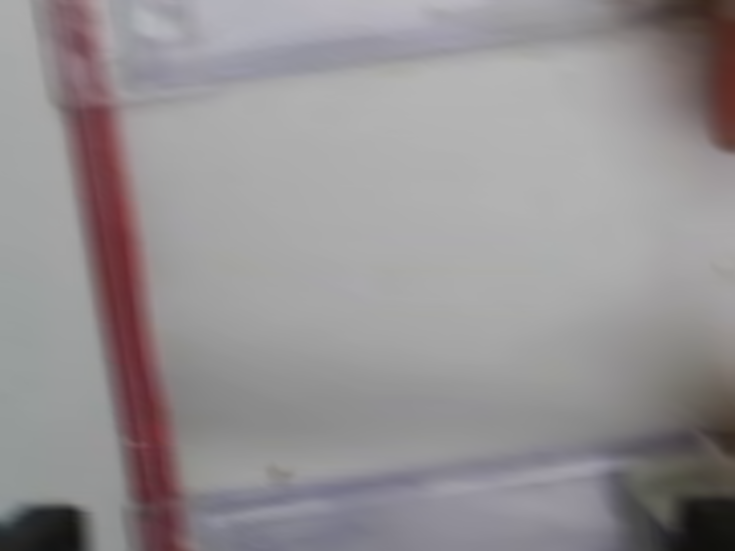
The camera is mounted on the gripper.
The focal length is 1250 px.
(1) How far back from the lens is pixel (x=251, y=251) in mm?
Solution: 299 millimeters
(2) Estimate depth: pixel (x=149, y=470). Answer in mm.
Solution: 307 millimeters
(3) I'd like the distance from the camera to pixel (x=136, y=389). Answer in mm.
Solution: 304 millimeters
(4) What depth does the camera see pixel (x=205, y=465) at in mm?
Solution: 307 millimeters
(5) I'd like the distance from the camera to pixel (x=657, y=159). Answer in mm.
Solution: 297 millimeters
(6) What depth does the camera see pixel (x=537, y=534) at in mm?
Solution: 310 millimeters
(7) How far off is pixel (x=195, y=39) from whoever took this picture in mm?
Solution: 292 millimeters
